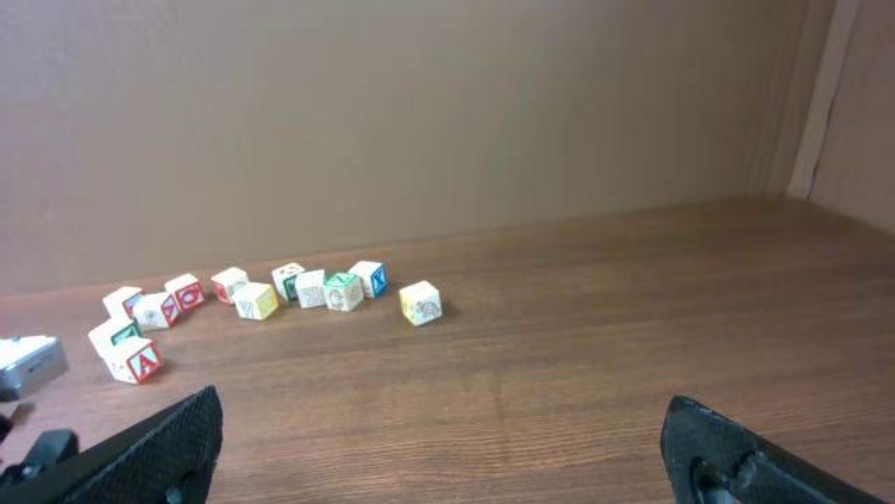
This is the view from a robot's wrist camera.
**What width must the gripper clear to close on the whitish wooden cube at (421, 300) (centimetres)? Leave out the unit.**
3.7

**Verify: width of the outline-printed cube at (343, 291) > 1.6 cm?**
Yes

